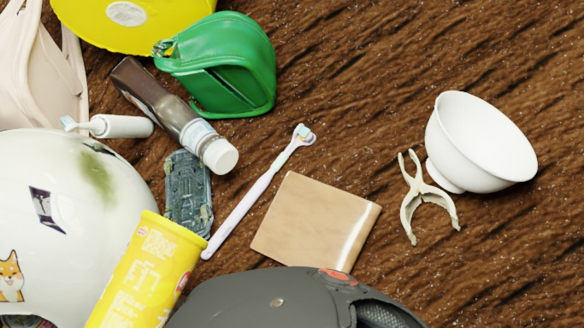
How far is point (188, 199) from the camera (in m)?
0.890
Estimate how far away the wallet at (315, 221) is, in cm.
84.9
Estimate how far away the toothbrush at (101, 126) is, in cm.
86.8
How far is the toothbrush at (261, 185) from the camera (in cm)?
88.6
